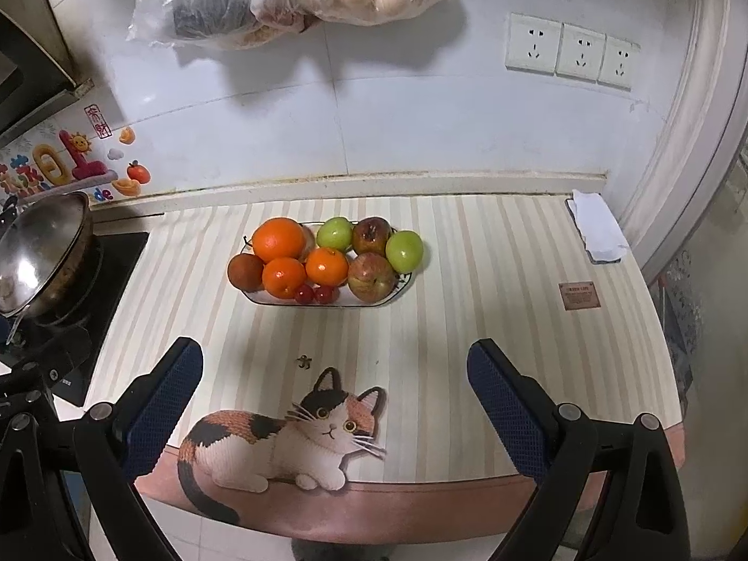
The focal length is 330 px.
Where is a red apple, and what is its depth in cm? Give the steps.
Pixel: (373, 278)
Opposite edges: (354, 260), (388, 295)
Apparent size = sqrt((388 - 354)**2 + (295 - 260)**2) = 49 px
Actual size ~ 6.5 cm
Distance from the camera = focal length * actual size / apparent size = 330 * 6.5 / 49 = 43.8 cm
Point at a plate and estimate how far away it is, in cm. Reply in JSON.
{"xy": [346, 298], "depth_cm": 47.4}
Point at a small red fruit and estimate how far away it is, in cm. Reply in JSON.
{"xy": [304, 295], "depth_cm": 44.9}
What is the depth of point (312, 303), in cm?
45.6
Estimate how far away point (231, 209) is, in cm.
65.4
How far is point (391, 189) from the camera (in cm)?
59.8
